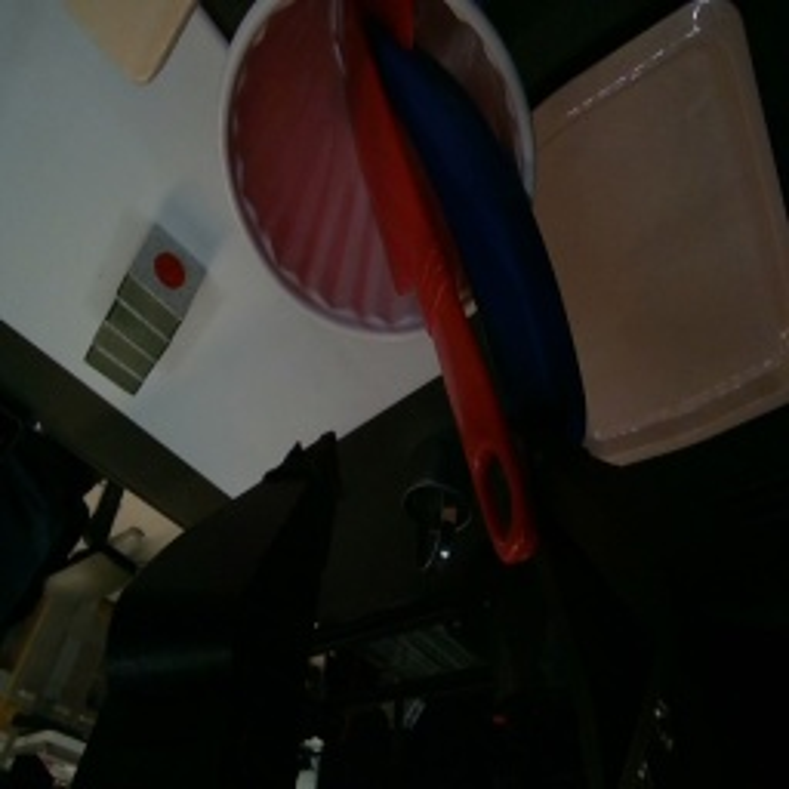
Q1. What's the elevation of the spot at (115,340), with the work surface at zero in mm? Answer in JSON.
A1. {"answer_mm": 35}

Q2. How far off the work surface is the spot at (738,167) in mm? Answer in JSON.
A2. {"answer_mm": 0}

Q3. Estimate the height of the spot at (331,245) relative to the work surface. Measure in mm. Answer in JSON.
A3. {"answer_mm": 72}

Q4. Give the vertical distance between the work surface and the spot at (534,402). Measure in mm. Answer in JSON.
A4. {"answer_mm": 144}

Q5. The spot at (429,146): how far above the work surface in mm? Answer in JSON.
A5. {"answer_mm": 85}

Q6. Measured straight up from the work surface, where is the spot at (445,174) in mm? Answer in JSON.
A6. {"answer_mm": 95}

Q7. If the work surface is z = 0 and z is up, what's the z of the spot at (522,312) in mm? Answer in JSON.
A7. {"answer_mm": 131}

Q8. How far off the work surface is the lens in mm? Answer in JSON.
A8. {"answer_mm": 228}

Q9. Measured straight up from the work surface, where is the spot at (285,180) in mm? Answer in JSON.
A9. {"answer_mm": 71}

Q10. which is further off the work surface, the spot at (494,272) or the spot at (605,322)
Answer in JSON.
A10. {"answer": "spot at (494,272)"}

